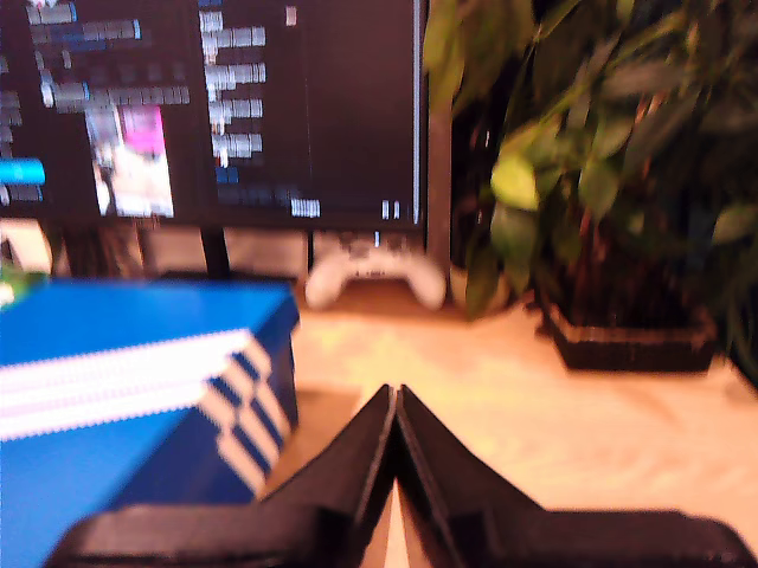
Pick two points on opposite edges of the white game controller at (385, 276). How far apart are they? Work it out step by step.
True size ~ 15.1 cm
Endpoints: (308, 276), (444, 276)
Size in pixels = 444 - 308 = 136 px
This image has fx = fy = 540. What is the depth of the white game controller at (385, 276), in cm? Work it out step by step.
Depth = focal length * true size / size in pixels = 540 * 15.1 / 136 = 60.0 cm
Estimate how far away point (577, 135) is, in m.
0.397
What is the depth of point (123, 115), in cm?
50.3
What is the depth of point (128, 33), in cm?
47.7
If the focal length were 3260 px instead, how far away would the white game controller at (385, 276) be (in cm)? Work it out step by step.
Depth = focal length * true size / size in pixels = 3260 * 15.1 / 136 = 362.0 cm
